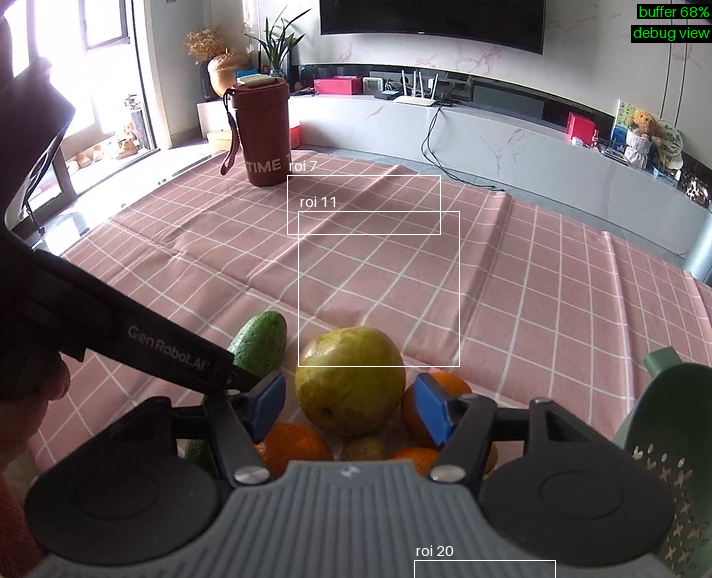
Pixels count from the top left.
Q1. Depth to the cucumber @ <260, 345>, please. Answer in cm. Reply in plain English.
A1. About 21.1 cm from the camera.

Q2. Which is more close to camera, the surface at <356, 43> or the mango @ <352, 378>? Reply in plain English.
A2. The mango @ <352, 378> is nearer.

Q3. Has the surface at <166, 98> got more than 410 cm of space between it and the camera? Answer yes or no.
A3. no

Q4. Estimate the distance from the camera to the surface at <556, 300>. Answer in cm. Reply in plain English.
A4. It's roughly 27.8 cm from the lens.

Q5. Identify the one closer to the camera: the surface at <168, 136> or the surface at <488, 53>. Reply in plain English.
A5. The surface at <488, 53>.

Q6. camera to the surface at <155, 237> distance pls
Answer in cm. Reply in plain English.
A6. I'd estimate 37.4 cm.

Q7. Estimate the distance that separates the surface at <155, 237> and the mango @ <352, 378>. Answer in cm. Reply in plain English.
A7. Straight line: 35.0 cm.

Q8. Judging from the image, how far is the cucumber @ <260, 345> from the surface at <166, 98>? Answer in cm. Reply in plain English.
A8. Around 263.9 cm, point to point.

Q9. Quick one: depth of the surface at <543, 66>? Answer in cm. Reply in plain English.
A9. Around 112.2 cm.

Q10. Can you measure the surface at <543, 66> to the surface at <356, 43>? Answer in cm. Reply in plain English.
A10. Best guess: 103.6 cm.

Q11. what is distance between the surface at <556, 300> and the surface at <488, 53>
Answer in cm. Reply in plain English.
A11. It comes to 163.1 cm.

